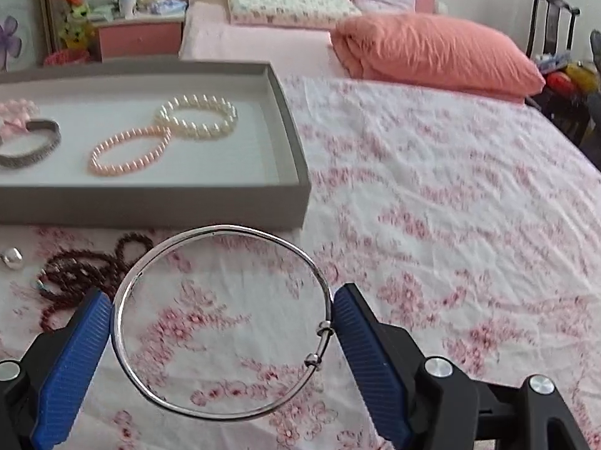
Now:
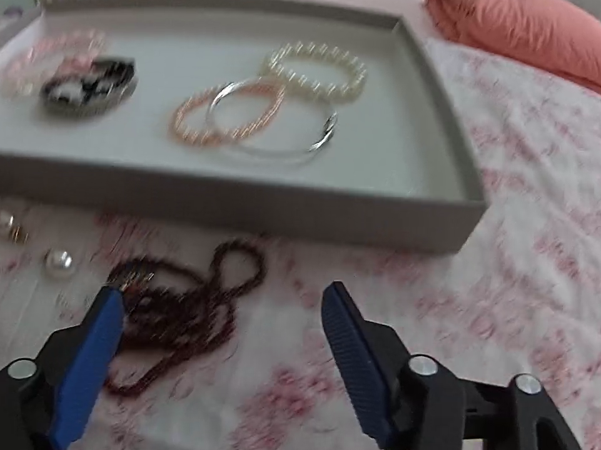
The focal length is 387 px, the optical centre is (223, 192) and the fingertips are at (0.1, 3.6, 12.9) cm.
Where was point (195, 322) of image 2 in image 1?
[104, 285]
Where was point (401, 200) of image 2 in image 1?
[248, 189]
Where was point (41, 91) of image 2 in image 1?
out of view
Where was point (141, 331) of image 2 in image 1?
[70, 296]
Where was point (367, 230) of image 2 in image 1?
[222, 214]
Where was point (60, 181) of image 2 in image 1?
[8, 203]
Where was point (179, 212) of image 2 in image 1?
[92, 217]
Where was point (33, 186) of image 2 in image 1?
out of view
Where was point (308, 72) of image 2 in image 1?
[191, 117]
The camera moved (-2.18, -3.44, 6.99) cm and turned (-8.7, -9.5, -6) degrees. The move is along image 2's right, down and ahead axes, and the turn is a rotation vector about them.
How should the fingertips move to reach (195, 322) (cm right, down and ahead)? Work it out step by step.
Match in image 1: (104, 285)
Lens distortion: small
With the camera's turn undone = (104, 285) rotated by (8.7, 9.5, 6) degrees = (168, 213)
Parallax in y = 213 − 322 = -109 px
Pixels from centre = 213 − 192 = 21 px
Depth = (focal length × move down − pixels from centre × move ahead) / parallax = (387 × (-3.44) − 21 × 6.99) / (-109) = (-1331.28 − 146.79) / (-109) = -1478.07 / (-109) = 13.6 cm
Right of the camera ≈ -1.0 cm
Down from the camera ≈ 4.8 cm
From the fingertips = (right, down, depth) − fingertips = (-1.0, 4.8, 13.6) − (0.1, 3.6, 12.9) = (-1.1, 1.2, 0.7) cm
Between the fingers? maybe
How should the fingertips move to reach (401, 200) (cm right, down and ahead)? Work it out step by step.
Match in image 1: (248, 189)
Lens distortion: too large to triangulate
Depth by eye ≈ 13.2 cm
Right of the camera ≈ 6.6 cm
Down from the camera ≈ 0.3 cm
From the fingertips = (right, down, depth) − fingertips = (6.6, 0.3, 13.2) − (0.1, 3.6, 12.9) = (6.5, -3.3, 0.3) cm
Between the fingers? no
